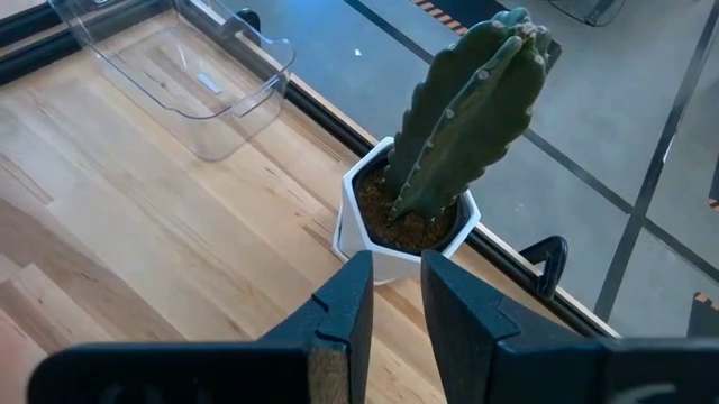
**Question:** How far is the cactus displaced sideways from the gripper fingers? I need it in m. Reply in plain English.
**Answer:** Taken left-right from the claw, the cactus is located 0.048 m to the right.

**Question:** How close are the fingertips to the white pot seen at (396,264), distance-wise? I need it in m. Reply in plain English.
**Answer:** Distance from the claw tips to the white pot is estimated at 0.252 m.

**Question:** Determine, in the wrist camera frame, whether the TCP must shift up or down to point straight at the cactus. Reply in plain English.
**Answer:** For pointing at the cactus, the required shift in the wrist image is up.

**Question:** How far away along the pointing direction is the cactus from the gripper fingertips? I need it in m. Reply in plain English.
**Answer:** The forward offset of the cactus from the gripper's fingertips along the tool axis is 0.120 m.

